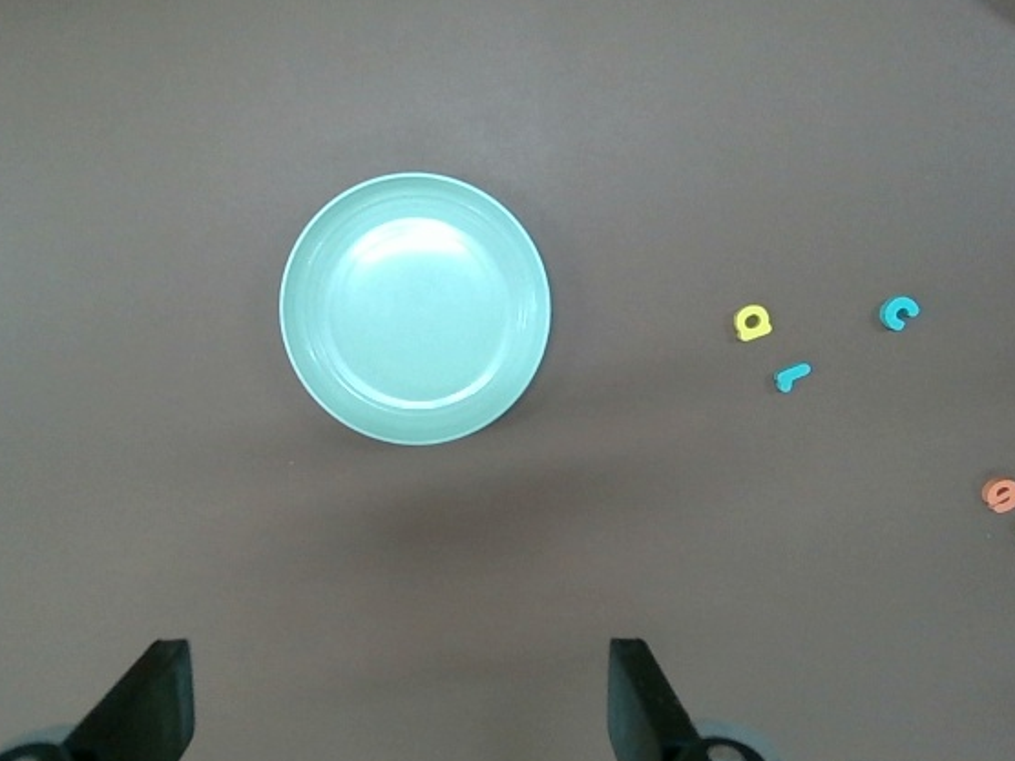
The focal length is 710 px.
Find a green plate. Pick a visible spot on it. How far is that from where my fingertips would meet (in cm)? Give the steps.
Where the fingertips would meet: at (403, 654), depth ≈ 16.4 cm
Green plate: at (415, 298), depth ≈ 53.4 cm
Forward = object depth - fingertip depth = 53.4 - 16.4 = 37.0 cm
Right of the fingertips ≈ -1.4 cm
Down from the fingertips ≈ -12.9 cm
Total distance = √(forward² + right² + down²) = √(37.0² + (-1.4)² + (-12.9)²) = 39.2 cm
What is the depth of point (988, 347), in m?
0.53
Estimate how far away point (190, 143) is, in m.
0.52
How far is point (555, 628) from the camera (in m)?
0.58
